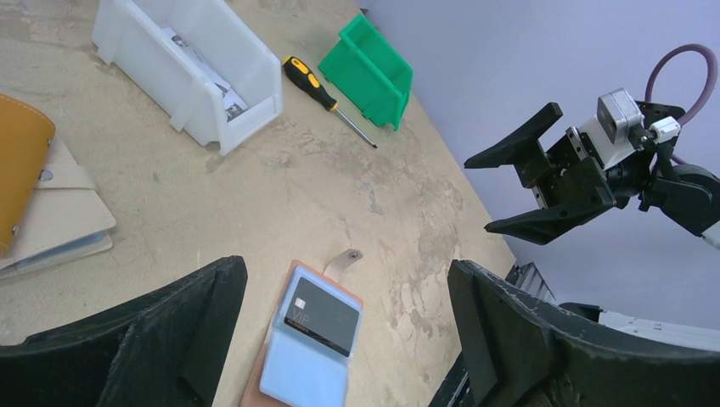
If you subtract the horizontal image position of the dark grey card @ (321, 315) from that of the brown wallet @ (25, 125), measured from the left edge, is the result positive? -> no
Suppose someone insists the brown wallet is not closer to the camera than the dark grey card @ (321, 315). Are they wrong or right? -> wrong
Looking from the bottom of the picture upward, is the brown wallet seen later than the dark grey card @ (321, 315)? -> yes
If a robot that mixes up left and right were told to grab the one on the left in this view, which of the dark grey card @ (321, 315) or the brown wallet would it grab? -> the dark grey card
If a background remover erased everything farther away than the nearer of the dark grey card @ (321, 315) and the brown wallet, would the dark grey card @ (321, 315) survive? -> no
